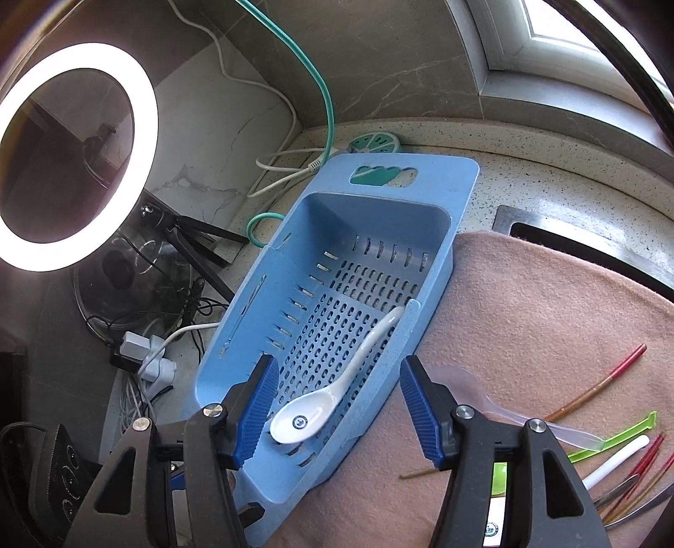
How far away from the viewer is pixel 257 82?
33.8cm

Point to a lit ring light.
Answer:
[76, 156]

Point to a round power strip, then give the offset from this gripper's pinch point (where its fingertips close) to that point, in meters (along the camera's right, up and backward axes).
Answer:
(375, 143), offset (0.055, 0.264, -0.219)

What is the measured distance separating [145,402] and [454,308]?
0.56 m

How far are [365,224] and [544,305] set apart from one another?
192mm

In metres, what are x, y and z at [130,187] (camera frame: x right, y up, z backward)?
(-0.243, 0.123, -0.212)

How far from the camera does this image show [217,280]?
1.120 feet

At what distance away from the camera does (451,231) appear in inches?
6.48

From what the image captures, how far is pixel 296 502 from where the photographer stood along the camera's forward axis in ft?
0.45

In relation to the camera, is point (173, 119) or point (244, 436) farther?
point (173, 119)

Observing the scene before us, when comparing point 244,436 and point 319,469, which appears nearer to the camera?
point 244,436

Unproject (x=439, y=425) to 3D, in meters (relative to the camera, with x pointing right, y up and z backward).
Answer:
(0.031, -0.041, -0.070)

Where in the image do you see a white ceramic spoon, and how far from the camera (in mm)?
[333, 392], 227 mm

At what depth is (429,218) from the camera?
19.7cm

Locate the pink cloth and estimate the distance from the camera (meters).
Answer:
[548, 316], 0.148 meters

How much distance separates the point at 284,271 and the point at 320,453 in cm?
19.5

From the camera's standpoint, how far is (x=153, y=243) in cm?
47.4

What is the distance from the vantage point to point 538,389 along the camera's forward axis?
5.23 inches

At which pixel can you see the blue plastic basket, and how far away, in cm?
[464, 177], 17.8 cm

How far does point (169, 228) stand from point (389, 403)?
333 mm

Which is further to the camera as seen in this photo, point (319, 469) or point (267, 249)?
point (267, 249)

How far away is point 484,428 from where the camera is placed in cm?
6.3
